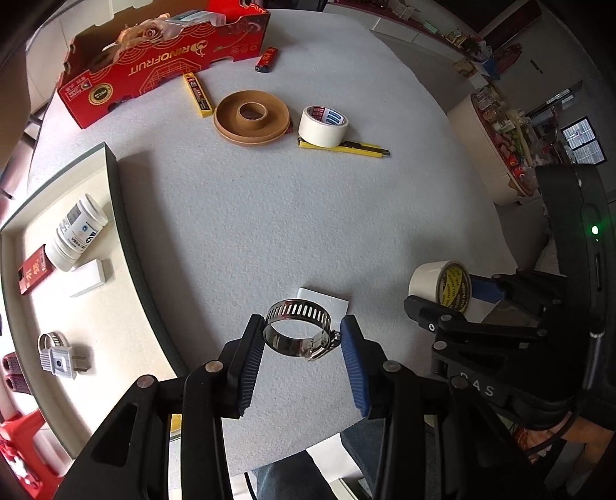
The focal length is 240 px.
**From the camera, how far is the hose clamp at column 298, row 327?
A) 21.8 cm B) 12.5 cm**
A

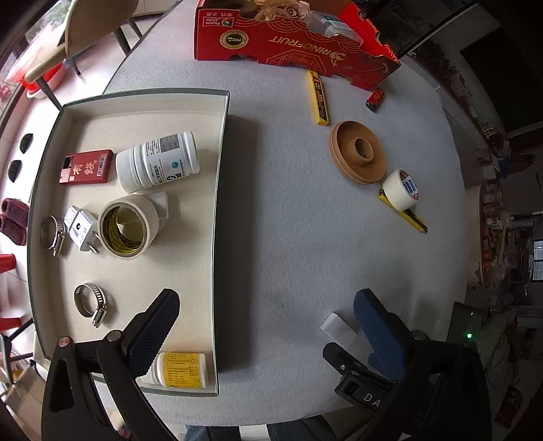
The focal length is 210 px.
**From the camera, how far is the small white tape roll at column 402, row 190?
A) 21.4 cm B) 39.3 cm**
A

